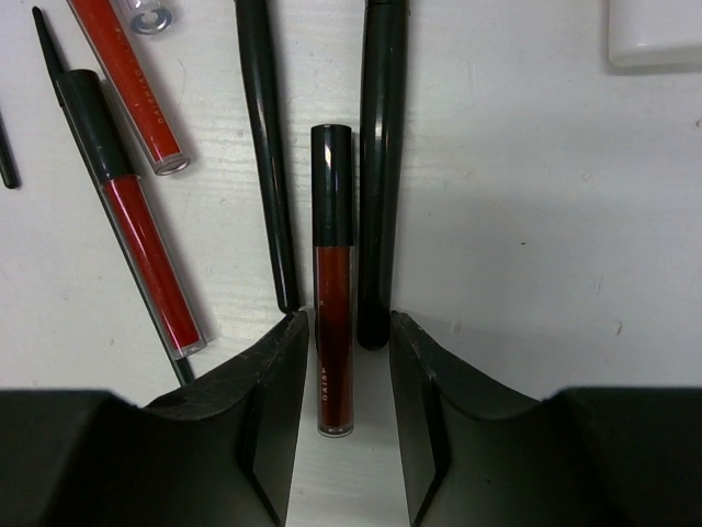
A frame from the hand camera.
Question: What's the distance to the dark red gloss tube at pixel (332, 264) from the camera position in mm? Answer in a sentence.
Answer: The depth is 138 mm.

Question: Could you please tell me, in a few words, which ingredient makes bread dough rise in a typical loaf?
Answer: Yeast

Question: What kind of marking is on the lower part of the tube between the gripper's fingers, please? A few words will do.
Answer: Small printed lettering

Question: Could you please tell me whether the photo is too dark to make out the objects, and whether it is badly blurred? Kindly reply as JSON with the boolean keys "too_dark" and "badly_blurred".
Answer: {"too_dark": false, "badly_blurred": false}

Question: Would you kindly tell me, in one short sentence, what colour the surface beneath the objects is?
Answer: The surface is white.

